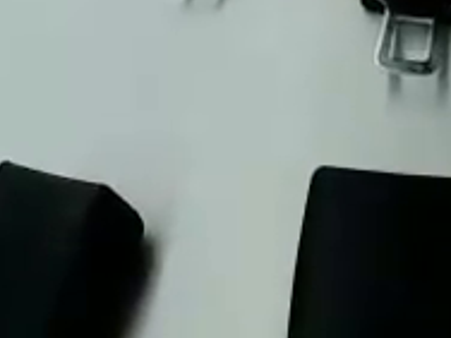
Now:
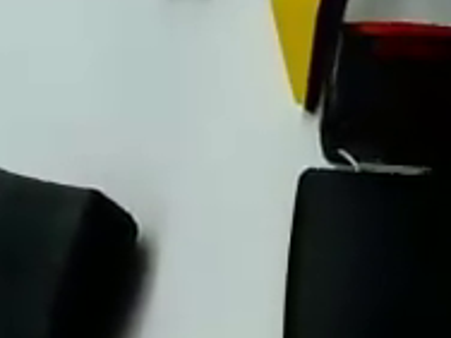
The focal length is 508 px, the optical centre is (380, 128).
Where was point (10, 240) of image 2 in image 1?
[18, 231]
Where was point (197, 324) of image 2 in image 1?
[201, 321]
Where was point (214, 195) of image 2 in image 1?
[222, 195]
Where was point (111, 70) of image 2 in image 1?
[123, 73]
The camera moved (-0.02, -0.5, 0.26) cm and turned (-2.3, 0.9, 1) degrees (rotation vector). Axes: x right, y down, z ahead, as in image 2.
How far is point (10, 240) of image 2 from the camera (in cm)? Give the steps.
Match in image 1: (18, 231)
Lens distortion: too large to triangulate
Depth by eye: about 11.1 cm
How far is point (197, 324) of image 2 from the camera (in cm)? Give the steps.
Match in image 1: (201, 321)
Lens distortion: too large to triangulate
Depth by eye: about 12.9 cm
